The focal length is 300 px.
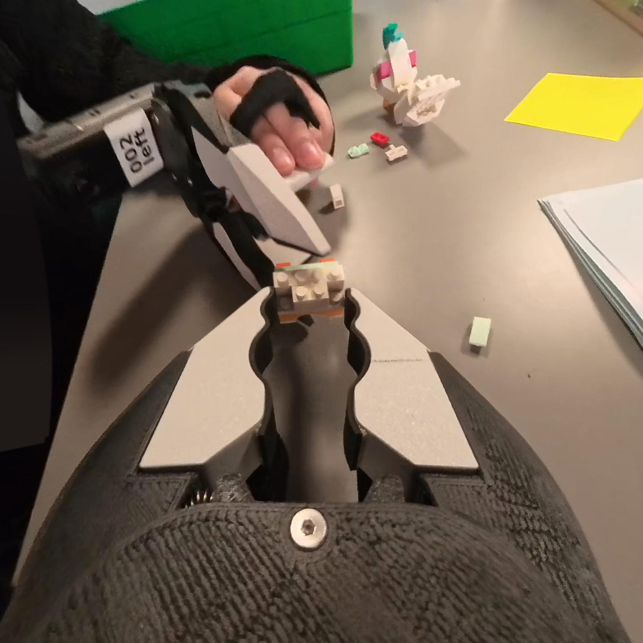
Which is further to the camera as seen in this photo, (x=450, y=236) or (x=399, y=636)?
(x=450, y=236)

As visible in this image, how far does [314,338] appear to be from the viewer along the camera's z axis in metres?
0.185

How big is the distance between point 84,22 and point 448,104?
36.0cm

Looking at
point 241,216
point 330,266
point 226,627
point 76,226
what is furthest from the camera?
point 76,226

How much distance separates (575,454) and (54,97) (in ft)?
1.628

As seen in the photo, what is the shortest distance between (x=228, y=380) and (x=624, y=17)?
1.551 ft

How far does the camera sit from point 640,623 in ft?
0.353

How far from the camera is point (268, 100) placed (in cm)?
15.7

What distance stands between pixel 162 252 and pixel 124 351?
9.3cm

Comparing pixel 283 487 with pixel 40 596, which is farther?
pixel 283 487

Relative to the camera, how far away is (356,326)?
10.7 cm

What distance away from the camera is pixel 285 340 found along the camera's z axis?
189 mm

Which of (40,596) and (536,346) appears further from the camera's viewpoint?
(536,346)

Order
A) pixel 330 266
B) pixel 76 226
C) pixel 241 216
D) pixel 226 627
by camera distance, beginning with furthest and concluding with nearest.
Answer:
1. pixel 76 226
2. pixel 241 216
3. pixel 330 266
4. pixel 226 627

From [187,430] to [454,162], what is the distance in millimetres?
264

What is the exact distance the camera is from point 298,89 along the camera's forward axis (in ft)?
0.520

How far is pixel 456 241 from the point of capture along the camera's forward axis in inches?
7.96

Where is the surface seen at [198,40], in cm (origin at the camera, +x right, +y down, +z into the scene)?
(-13.5, -30.7, 32.3)

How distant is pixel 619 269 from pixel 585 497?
0.379 ft

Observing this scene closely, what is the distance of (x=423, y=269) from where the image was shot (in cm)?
19.6

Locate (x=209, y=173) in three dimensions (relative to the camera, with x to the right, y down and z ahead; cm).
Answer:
(-6.2, -8.2, 16.4)

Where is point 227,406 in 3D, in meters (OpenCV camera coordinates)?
(-0.024, 0.021, 0.076)

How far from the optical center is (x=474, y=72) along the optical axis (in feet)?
0.981
